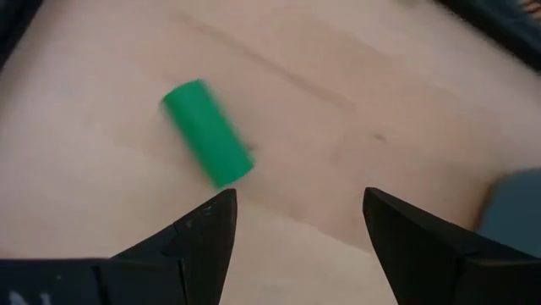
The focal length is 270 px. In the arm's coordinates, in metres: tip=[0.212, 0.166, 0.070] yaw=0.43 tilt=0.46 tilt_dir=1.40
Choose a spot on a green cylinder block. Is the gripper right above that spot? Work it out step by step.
Green cylinder block: at (207, 145)
Spot straight below the gripper: (259, 188)
Offset right in the image ≈ -0.034 m
Offset up in the image ≈ 0.025 m
Image right, in the arm's axes = (cos(yaw), sin(yaw)) = (cos(0.43), sin(0.43)) = (0.909, 0.417)
Image up, in the arm's axes = (-sin(yaw), cos(yaw)) = (-0.417, 0.909)
Move = offset right × image right + offset up × image up = -0.034 × (0.909, 0.417) + 0.025 × (-0.417, 0.909) = (-0.041, 0.009) m
New position = tip + move = (0.212, 0.166) + (-0.041, 0.009) = (0.171, 0.175) m
Distance to move = √((-0.041)² + 0.009²) = 0.042 m
Lined up (within 0.02 m)? 0.042 ≥ 0.02, so no
